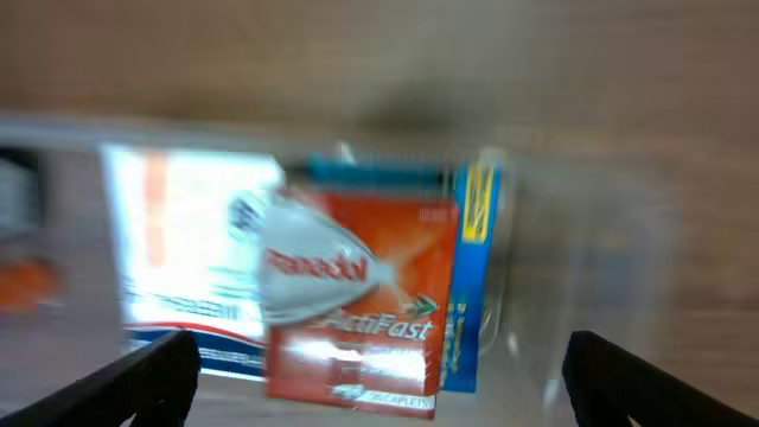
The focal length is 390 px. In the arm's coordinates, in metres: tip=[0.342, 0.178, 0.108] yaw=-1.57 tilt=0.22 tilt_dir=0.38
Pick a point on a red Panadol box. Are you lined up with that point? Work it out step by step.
Red Panadol box: at (355, 301)
Going straight down, the gripper lands at: (386, 281)
Error right in the image ≈ -0.012 m
Error up in the image ≈ -0.009 m
Image right, in the arm's axes = (cos(yaw), sin(yaw)) = (cos(-1.57), sin(-1.57)) = (0.001, -1.000)
Image up, in the arm's axes = (-sin(yaw), cos(yaw)) = (1.000, 0.001)
Move = error right · image right + error up · image up = -0.012 · (0.001, -1.000) + (-0.009) · (1.000, 0.001) = (-0.009, 0.012) m
Target = tip + move = (0.342, 0.178) + (-0.009, 0.012) = (0.333, 0.190) m
Distance to move = √((-0.009)² + 0.012²) = 0.015 m
Lined up (within 0.02 m)? 0.015 < 0.02, so yes
